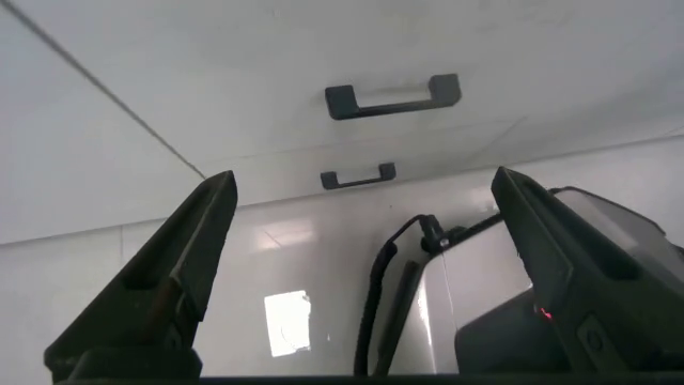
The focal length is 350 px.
Q1. Depth ordering question: point [335, 199] in front of point [506, 334] relative to the camera?
A1. no

Q2. Which one is more in the foreground, point [336, 339] or point [145, 205]? Tell me briefly.
A2. Point [145, 205] is nearer.

Q3. In three-dimensional space, how far apart are point [145, 205] and point [336, 339]? Tell me briefly.
A3. 42.2 cm

Q4. What is the distance between point [168, 34] and point [335, 199], measured point to point? Tell me briefly.
A4. My estimate is 54.4 cm.

